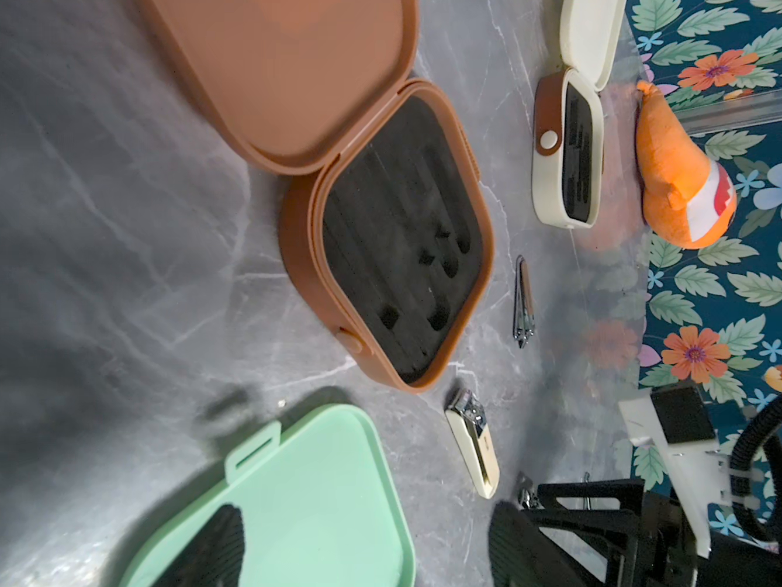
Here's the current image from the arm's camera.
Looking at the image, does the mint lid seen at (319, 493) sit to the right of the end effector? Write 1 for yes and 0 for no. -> 0
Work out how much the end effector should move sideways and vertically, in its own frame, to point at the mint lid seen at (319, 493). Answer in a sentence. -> To center the mint lid seen at (319, 493) on the tool axis, the gripper moves 23 mm left and 50 mm down.
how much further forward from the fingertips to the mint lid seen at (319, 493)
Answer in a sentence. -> Along the gripper's pointing direction, the mint lid seen at (319, 493) lies ahead of the fingertips by 47 mm.
